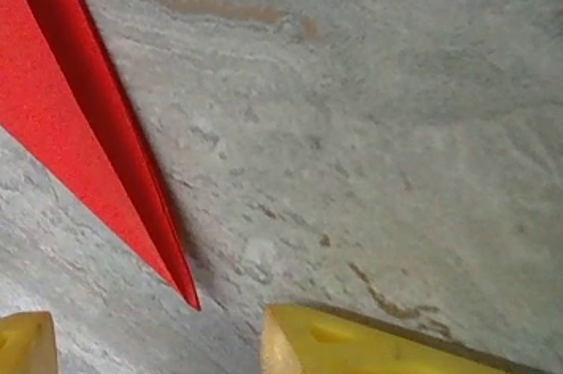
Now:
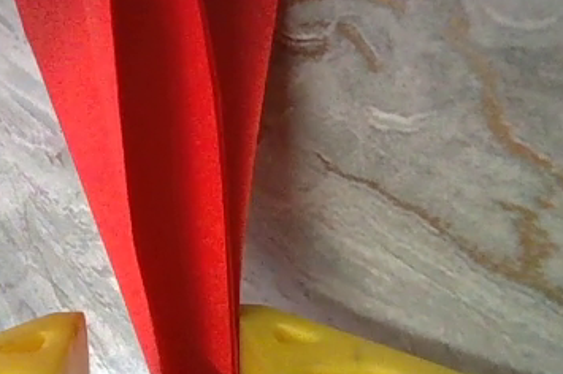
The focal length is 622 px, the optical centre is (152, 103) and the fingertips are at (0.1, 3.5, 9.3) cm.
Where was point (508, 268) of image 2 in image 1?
[192, 3]
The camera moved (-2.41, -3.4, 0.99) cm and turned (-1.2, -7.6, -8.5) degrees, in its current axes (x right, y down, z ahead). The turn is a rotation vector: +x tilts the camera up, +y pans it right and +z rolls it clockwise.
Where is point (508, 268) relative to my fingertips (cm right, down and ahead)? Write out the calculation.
Match in image 1: (192, 3)
Lens distortion: small
Corrected for the turn = (192, 3) rotated by (1.2, 7.6, 8.5) degrees = (292, 1)
Parallax in y = 1 - 268 = -267 px
Pixels from centre = 1 - 103 = -102 px
Depth = (focal length * move down - pixels from centre * move ahead) / parallax = (622 * (-3.4) - (-102) * 0.99) / (-267) = (-2114.8 - (-100.98)) / (-267) = -2013.82 / (-267) = 7.5 cm
Right of the camera = (x - centre x) * depth / focal length = (508 - 152) * 7.5 / 622 = 4.3 cm
Down from the camera = (y - centre y) * depth / focal length = (268 - 103) * 7.5 / 622 = 2.0 cm
Offset = (right, down, depth) - fingertips = (4.3, 2.0, 7.5) - (0.1, 3.5, 9.3) = (4.2, -1.5, -1.8) cm
Between the fingers? no
